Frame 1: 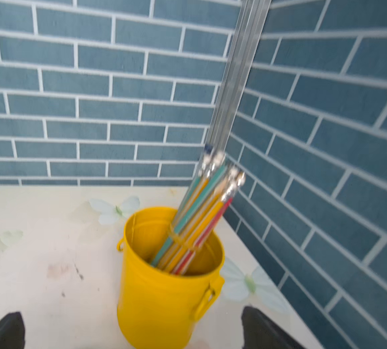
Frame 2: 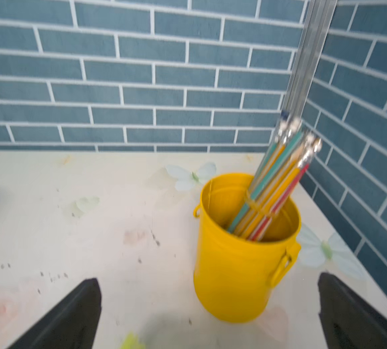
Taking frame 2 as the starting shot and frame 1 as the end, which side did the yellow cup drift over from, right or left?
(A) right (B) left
A
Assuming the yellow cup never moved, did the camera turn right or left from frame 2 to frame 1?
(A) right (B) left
A
